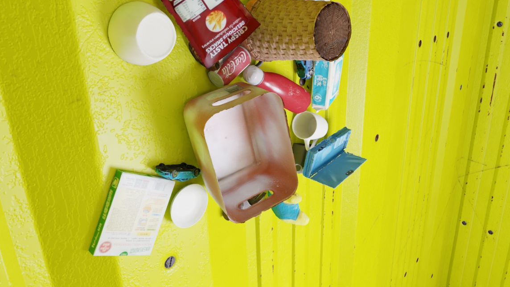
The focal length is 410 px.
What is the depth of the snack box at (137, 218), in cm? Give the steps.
Endpoints: (145, 174), (117, 256)
True size ≈ 17.4 cm
Apparent size = √((145 − 117)² + (256 − 174)²) = 87 px
Depth = focal length × true size / apparent size = 410 × 17.4 / 87 = 82.0 cm
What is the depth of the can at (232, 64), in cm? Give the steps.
Endpoints: (212, 83), (248, 51)
True size ≈ 10.7 cm
Apparent size = √((248 − 212)² + (83 − 51)²) = 48 px
Depth = focal length × true size / apparent size = 410 × 10.7 / 48 = 91.4 cm
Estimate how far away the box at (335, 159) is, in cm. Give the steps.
Endpoints: (302, 173), (348, 140)
True size ≈ 16.7 cm
Apparent size = √((348 − 302)² + (173 − 140)²) = 57 px
Depth = focal length × true size / apparent size = 410 × 16.7 / 57 = 120.1 cm
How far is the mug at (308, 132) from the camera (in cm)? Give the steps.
Endpoints: (295, 115), (316, 143)
True size ≈ 10.2 cm
Apparent size = √((316 − 295)² + (143 − 115)²) = 35 px
Depth = focal length × true size / apparent size = 410 × 10.2 / 35 = 119.5 cm
